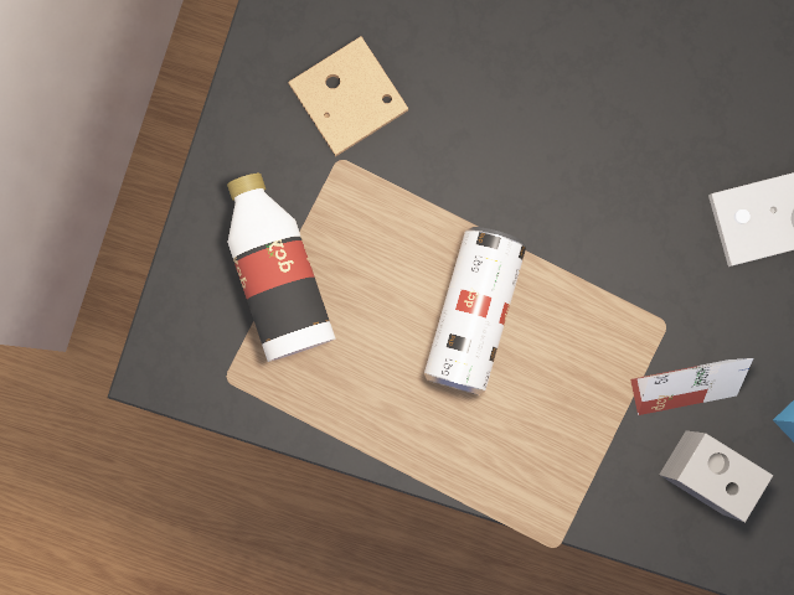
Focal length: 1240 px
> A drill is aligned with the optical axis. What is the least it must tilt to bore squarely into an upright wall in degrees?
85
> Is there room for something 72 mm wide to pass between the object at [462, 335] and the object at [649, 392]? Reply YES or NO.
YES
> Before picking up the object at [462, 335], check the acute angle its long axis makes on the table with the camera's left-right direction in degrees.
74
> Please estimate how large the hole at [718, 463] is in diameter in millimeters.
18
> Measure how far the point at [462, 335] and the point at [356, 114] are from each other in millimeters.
215
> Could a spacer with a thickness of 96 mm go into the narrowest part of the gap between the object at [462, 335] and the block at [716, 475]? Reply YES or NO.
YES
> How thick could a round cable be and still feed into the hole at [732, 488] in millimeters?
11
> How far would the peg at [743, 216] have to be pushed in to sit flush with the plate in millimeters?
6
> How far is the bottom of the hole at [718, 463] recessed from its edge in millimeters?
14
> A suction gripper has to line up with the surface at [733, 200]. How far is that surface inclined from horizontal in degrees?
0
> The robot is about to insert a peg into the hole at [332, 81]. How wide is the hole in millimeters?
13
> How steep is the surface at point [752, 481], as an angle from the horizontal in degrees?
0
